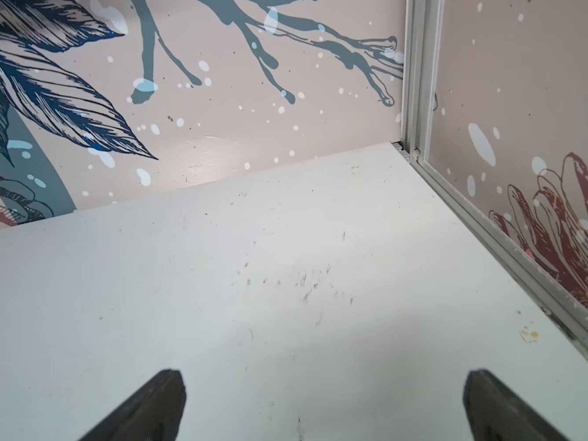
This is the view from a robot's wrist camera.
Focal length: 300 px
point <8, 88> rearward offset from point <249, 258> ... 73 mm
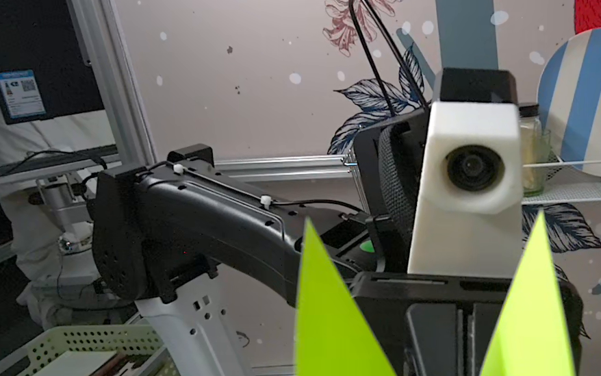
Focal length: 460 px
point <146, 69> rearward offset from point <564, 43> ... 208 mm
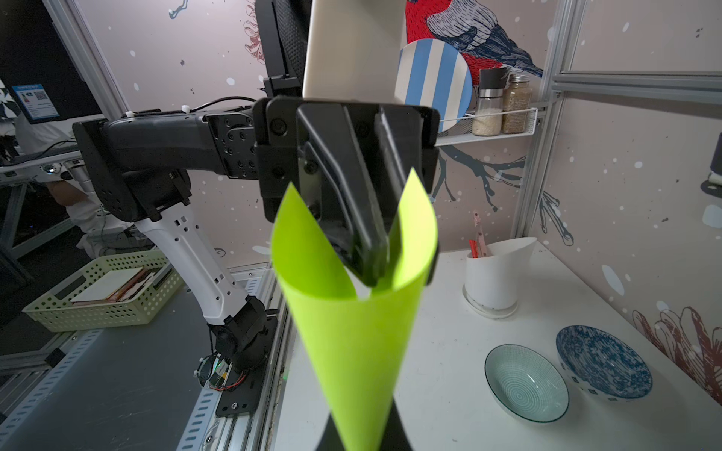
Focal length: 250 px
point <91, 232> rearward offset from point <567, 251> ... 461 mm
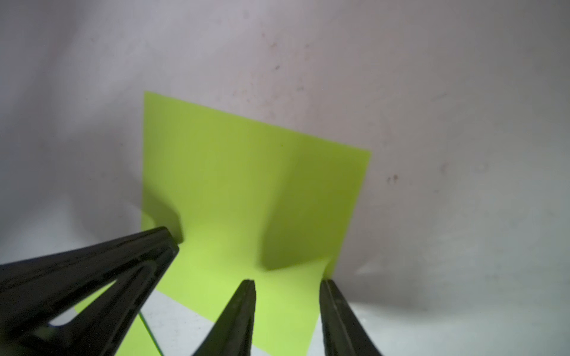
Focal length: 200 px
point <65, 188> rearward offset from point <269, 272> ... 31 mm
